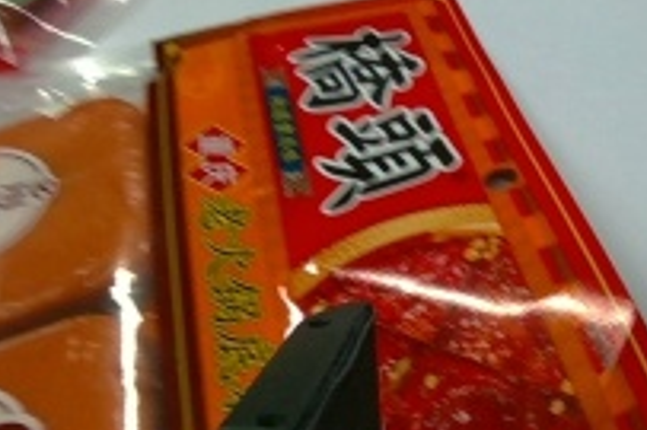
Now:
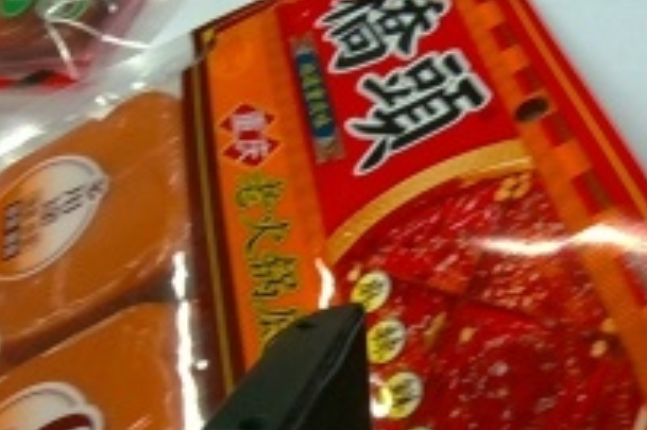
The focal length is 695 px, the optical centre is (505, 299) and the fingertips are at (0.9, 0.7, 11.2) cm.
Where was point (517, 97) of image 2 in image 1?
[488, 164]
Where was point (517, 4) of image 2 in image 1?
[489, 78]
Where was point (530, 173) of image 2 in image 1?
[499, 238]
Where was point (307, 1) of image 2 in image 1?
[280, 35]
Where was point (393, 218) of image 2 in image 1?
[363, 261]
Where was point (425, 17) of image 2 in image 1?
[399, 72]
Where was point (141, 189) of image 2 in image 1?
[95, 197]
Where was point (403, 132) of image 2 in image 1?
[373, 179]
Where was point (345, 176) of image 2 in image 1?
[313, 213]
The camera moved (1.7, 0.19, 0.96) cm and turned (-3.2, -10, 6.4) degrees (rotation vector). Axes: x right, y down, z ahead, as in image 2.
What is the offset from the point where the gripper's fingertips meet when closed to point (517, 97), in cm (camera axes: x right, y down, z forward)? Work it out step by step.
In image 1: (488, 164)
Lens distortion: small
Corrected for the turn = (488, 164) rotated by (3.2, 10, -6.4) degrees = (593, 118)
Disparity in x = 593 - 517 = 76 px
Pixels from centre = 593 - 505 = 88 px
Depth = (focal length · move right - pixels from centre · move ahead) / disparity = (695 · 1.7 - 88 · 0.96) / 76 = (1181.5 - 84.48) / 76 = 1097.02 / 76 = 14.4 cm
Right of the camera = (x - centre x) · depth / focal length = (517 - 505) · 14.4 / 695 = 0.2 cm
Down from the camera = (y - centre y) · depth / focal length = (97 - 299) · 14.4 / 695 = -4.2 cm
From the fingertips = (right, down, depth) - fingertips = (0.2, -4.2, 14.4) - (0.9, 0.7, 11.2) = (-0.7, -4.9, 3.2) cm
Between the fingers? no
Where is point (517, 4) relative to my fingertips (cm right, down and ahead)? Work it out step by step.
In image 1: (489, 78)
Lens distortion: small
Corrected for the turn = (489, 78) rotated by (3.2, 10, -6.4) degrees = (584, 29)
Disparity in x = 584 - 517 = 67 px
Pixels from centre = 584 - 505 = 79 px
Depth = (focal length · move right - pixels from centre · move ahead) / disparity = (695 · 1.7 - 79 · 0.96) / 67 = (1181.5 - 75.84) / 67 = 1105.66 / 67 = 16.5 cm
Right of the camera = (x - centre x) · depth / focal length = (517 - 505) · 16.5 / 695 = 0.3 cm
Down from the camera = (y - centre y) · depth / focal length = (4 - 299) · 16.5 / 695 = -7.0 cm
From the fingertips = (right, down, depth) - fingertips = (0.3, -7.0, 16.5) - (0.9, 0.7, 11.2) = (-0.6, -7.7, 5.3) cm
Between the fingers? no
